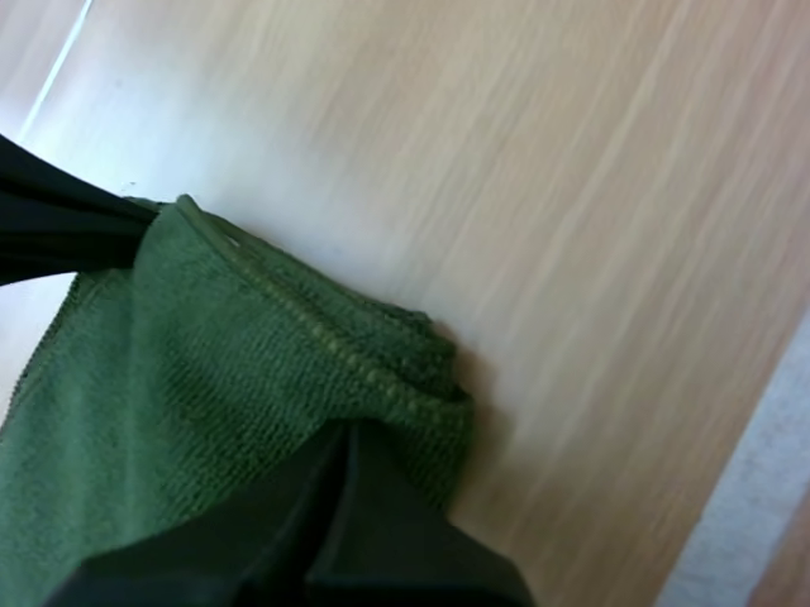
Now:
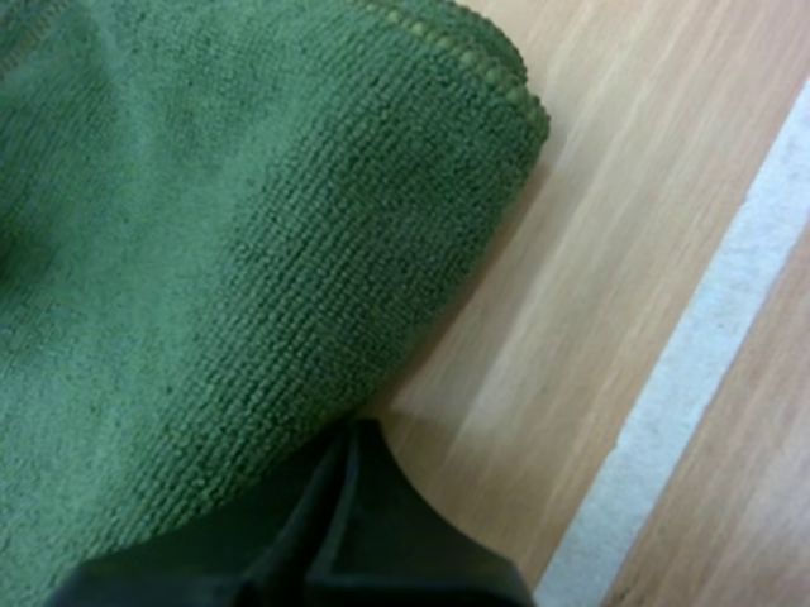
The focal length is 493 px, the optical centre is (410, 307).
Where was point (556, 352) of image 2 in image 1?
out of view
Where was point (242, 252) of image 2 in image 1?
hidden
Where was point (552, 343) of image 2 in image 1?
out of view
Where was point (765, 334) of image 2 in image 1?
out of view
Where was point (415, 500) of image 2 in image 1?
on the gripper
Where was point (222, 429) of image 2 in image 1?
out of view
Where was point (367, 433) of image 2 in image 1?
on the gripper
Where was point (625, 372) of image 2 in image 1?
out of view
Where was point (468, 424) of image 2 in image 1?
out of view
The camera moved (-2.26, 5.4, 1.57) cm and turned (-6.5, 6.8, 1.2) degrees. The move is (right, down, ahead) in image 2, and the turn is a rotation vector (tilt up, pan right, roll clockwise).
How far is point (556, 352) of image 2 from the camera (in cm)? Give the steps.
In image 1: out of view, so can't triangulate
Depth by eye ≈ 11.1 cm
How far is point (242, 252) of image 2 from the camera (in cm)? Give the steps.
In image 1: hidden, so can't triangulate
Depth by eye ≈ 9.7 cm
